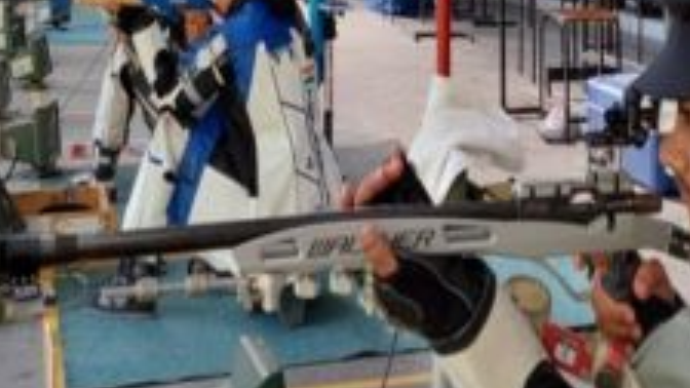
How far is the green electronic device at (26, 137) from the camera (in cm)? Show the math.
Edge pixels: (50, 99), (50, 176)
True span ≈ 37.1 cm
Span in the image = 176 - 99 = 77 px
Focal length ≈ 1400 px
Depth = focal length × true span / span in the image = 1400 × 37.1 / 77 = 674.5 cm
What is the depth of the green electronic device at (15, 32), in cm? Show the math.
Edge pixels: (11, 6), (12, 59)
True span ≈ 31.0 cm
Span in the image = √((12 - 11)² + (59 - 6)²) = 53 px
Depth = focal length × true span / span in the image = 1400 × 31.0 / 53 = 818.9 cm
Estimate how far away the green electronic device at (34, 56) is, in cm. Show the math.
Edge pixels: (33, 32), (33, 88)
True span ≈ 30.3 cm
Span in the image = 88 - 32 = 56 px
Depth = focal length × true span / span in the image = 1400 × 30.3 / 56 = 757.5 cm
